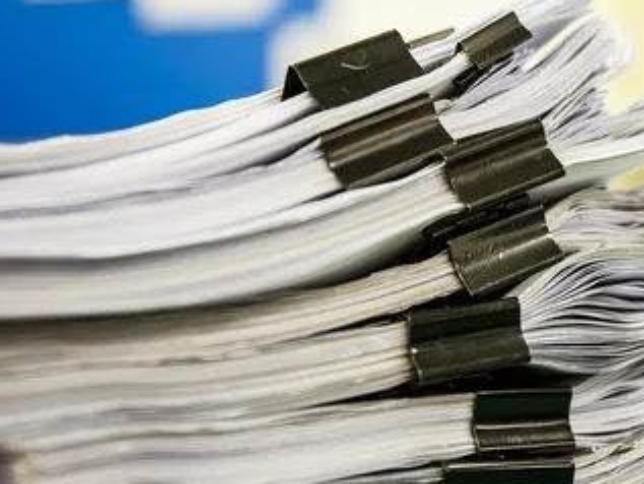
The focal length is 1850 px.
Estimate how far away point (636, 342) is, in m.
0.69
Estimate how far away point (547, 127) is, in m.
0.66
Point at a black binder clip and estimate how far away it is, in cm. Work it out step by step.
Pixel: (352, 72)
Endpoints: (281, 90), (413, 57)
Span in the image = √((413 − 281)² + (90 − 57)²) = 136 px
Real span ≈ 4.7 cm
Depth = focal length × real span / span in the image = 1850 × 4.7 / 136 = 63.9 cm
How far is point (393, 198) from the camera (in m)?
0.61
